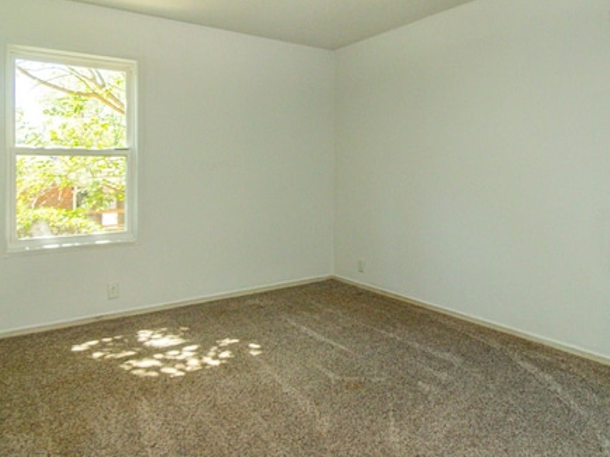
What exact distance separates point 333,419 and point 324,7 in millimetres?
3129

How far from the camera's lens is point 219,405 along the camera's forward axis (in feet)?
8.18

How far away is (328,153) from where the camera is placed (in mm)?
5330

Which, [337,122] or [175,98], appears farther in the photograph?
[337,122]

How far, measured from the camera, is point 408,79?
4.40 metres

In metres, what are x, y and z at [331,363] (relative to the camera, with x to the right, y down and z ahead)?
(0.17, 0.87, 3.05)

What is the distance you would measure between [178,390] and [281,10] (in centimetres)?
303

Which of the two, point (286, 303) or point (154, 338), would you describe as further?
point (286, 303)

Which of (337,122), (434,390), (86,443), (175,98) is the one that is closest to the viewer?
(86,443)

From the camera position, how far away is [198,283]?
4.48 metres

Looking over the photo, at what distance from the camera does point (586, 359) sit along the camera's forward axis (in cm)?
307

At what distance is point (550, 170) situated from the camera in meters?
3.31

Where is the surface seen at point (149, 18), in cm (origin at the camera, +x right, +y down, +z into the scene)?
(-131, -176, 410)

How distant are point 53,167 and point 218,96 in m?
1.57

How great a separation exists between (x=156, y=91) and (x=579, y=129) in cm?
327

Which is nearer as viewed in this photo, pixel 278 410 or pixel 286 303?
pixel 278 410

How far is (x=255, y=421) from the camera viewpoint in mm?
2333

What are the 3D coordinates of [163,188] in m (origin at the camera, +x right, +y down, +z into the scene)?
(-1.24, -0.35, 4.24)

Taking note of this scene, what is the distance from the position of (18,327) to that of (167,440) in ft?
6.93

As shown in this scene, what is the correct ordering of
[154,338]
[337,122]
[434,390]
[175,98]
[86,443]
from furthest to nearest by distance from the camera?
[337,122], [175,98], [154,338], [434,390], [86,443]

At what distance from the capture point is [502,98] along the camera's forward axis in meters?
3.61

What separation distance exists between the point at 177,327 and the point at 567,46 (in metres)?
3.41

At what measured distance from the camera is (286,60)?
16.3 ft
